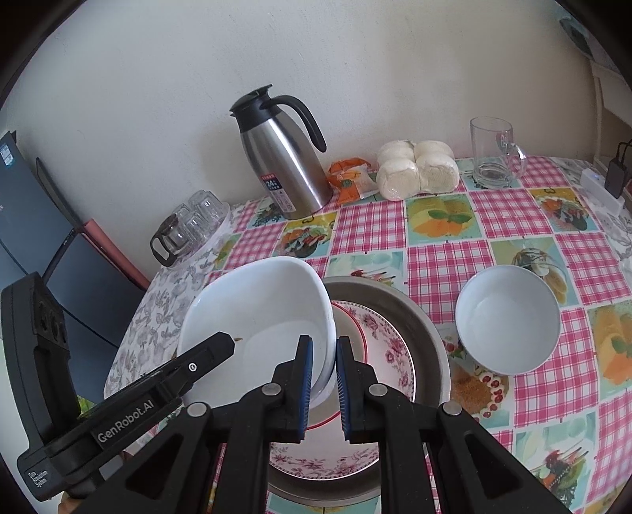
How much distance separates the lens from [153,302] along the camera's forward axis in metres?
0.57

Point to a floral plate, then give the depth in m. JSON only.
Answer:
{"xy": [387, 348], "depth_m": 0.217}

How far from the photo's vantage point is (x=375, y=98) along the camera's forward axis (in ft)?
1.31

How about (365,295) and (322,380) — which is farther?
(365,295)

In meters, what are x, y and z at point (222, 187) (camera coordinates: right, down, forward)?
(-0.305, -0.285, 0.677)

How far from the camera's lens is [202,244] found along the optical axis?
0.61 m

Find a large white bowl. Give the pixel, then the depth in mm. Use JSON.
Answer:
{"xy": [257, 308], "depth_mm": 187}

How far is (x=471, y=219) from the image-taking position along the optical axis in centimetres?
31.1

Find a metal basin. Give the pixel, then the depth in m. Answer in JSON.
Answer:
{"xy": [431, 336], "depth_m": 0.190}

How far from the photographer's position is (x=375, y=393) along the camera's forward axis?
75 millimetres

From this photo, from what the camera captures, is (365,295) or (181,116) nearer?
(365,295)

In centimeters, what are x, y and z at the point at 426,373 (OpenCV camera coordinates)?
(8.9, 7.9, 17.8)

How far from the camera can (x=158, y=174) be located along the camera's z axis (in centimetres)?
66.4

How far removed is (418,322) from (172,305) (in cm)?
54.2

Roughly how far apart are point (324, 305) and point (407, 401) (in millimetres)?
75

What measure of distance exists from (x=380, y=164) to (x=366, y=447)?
1.397 feet

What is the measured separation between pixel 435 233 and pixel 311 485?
1.144 ft

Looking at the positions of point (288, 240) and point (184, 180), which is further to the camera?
point (184, 180)

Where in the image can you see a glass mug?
[496, 152]

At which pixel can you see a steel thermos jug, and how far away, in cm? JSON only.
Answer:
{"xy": [284, 158], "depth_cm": 40.3}

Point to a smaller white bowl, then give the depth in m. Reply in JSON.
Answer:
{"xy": [508, 318], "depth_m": 0.193}

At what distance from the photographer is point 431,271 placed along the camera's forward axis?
29.4 cm

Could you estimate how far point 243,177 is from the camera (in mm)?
634
